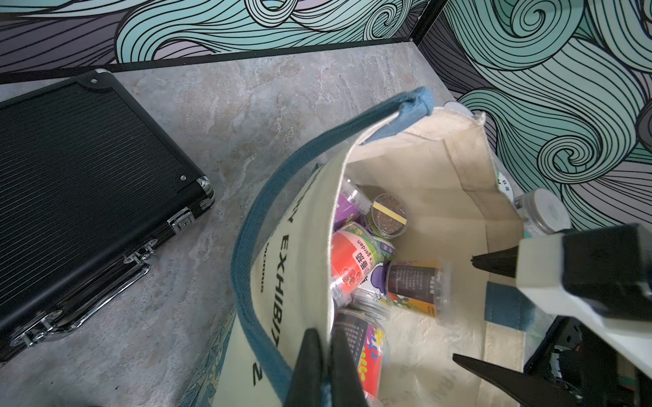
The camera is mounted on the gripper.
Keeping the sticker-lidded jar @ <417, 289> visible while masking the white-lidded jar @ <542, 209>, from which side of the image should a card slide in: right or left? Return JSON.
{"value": "right"}
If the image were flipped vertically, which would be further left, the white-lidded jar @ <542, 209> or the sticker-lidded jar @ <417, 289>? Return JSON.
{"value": "the sticker-lidded jar"}
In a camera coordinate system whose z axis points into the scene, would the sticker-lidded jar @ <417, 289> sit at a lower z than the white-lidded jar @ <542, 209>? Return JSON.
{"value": "yes"}
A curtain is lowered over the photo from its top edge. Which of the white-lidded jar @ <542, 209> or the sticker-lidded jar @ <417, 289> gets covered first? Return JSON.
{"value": "the white-lidded jar"}
